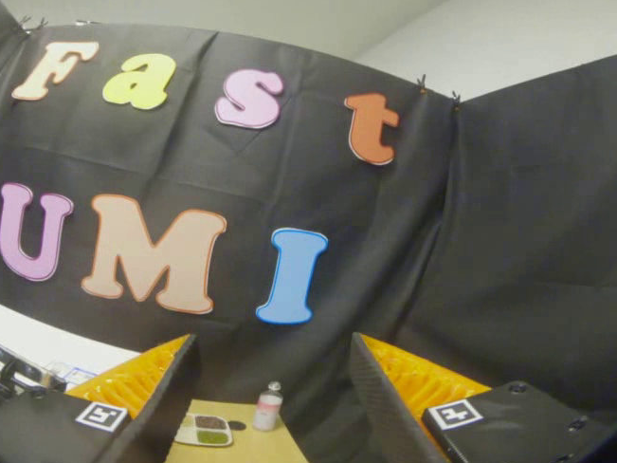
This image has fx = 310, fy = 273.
Prompt: Compute the depth of the bottle at (266,407) in camera coordinates.
Response: 66.4cm

Prompt: Give me the depth of the point at (172,326).
Response: 72.8cm

Prompt: Identify whichever of the point at (402,241) and the point at (234,255) lies farther from the camera.
Response: The point at (402,241)

